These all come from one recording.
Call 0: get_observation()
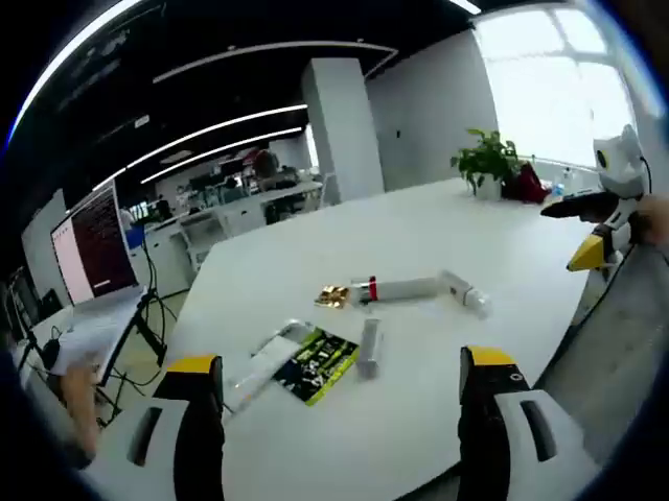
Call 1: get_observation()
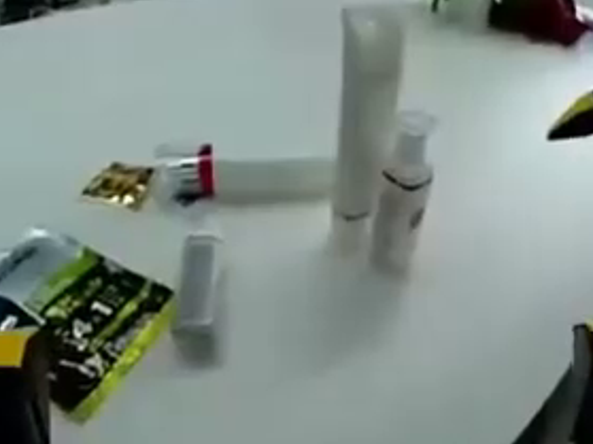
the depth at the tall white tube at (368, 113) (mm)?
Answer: 287
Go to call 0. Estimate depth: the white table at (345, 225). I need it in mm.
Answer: 894
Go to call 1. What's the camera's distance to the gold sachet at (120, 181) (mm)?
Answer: 414
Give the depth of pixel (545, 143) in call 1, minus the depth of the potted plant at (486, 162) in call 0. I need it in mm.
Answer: -274
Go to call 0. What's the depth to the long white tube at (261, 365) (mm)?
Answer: 295
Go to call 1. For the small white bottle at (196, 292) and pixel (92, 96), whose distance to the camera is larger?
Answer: pixel (92, 96)
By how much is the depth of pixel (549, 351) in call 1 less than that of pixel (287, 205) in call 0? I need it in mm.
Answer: 3181
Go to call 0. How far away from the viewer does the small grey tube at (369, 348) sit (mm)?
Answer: 276
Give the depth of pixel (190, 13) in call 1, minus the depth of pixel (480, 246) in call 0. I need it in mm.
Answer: 427
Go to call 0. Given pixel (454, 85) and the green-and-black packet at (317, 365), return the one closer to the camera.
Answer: green-and-black packet at (317, 365)
